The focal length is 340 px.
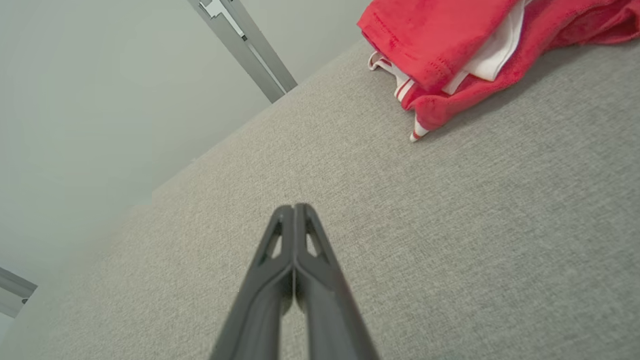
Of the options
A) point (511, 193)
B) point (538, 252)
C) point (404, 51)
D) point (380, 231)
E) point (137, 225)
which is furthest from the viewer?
point (137, 225)

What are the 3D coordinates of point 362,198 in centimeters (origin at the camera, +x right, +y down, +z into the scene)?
(2.8, 1.3, 23.3)

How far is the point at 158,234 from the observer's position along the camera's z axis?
0.36m

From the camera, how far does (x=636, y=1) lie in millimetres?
197

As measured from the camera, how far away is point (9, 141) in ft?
2.27

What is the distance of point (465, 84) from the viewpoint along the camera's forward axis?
0.23 meters

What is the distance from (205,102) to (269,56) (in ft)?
0.58

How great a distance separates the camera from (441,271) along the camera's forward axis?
7.01 inches

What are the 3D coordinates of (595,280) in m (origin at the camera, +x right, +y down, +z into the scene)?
(0.113, 0.041, 0.147)

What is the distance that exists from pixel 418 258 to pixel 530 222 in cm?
5.5

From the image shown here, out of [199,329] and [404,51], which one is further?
[404,51]

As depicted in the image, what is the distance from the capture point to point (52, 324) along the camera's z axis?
0.38 metres

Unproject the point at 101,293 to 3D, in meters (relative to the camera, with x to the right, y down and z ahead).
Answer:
(-0.250, 0.131, 0.353)

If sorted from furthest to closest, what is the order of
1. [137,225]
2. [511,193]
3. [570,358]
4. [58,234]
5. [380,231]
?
[58,234] → [137,225] → [380,231] → [511,193] → [570,358]

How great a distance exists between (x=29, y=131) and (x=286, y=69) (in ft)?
1.99

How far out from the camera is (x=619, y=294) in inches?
5.52

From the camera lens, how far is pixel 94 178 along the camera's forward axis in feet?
2.59

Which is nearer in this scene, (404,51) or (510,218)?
(510,218)

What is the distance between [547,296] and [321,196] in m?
0.15

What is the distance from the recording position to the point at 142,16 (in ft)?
2.04

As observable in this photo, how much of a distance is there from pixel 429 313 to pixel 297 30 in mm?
658

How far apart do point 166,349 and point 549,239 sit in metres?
0.26

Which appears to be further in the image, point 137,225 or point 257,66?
point 257,66
